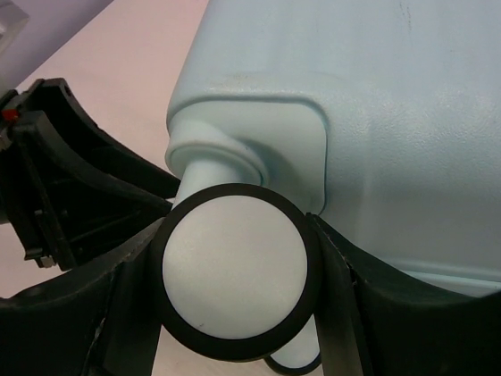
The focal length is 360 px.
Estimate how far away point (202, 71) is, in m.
0.141
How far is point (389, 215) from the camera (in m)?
0.136
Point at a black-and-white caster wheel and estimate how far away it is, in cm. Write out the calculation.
Location: (237, 255)
Opposite edges: (236, 184), (236, 361)
Apparent size = 361 - 184 = 177 px
Physical size ~ 4.9 cm
Depth = focal length * physical size / apparent size = 360 * 4.9 / 177 = 10.0 cm
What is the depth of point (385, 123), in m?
0.120
